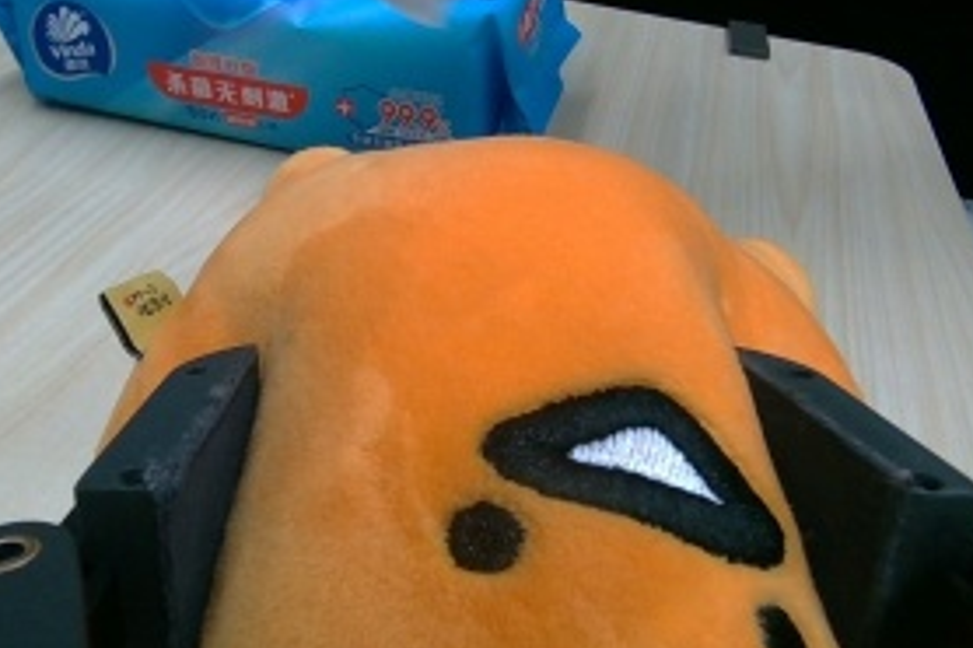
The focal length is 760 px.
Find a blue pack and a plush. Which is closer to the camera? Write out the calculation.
Blue pack: pixel (201, 29), depth ~ 25.8 cm
Plush: pixel (516, 597), depth ~ 6.7 cm
Comparison: 6.7 < 25.8
Closer to the camera: plush
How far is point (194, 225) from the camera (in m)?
0.250
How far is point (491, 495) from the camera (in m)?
0.073
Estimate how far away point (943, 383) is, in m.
0.219
